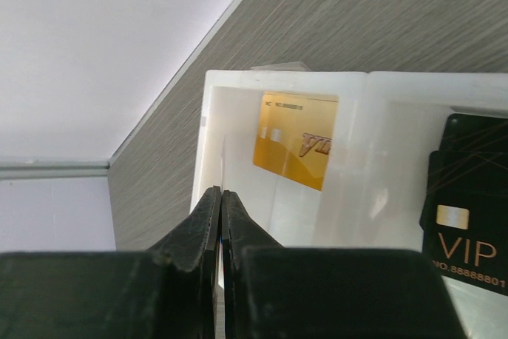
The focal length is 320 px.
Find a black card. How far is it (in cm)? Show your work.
Position in the image: (480, 209)
Endpoints: (479, 153), (479, 286)
Apparent size = 286 - 153 = 133 px
True size: about 5.3 cm
Distance = focal length * true size / apparent size = 320 * 5.3 / 133 = 12.8 cm
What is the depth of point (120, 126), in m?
0.573
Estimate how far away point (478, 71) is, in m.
0.159
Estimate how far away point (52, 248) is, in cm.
63.4
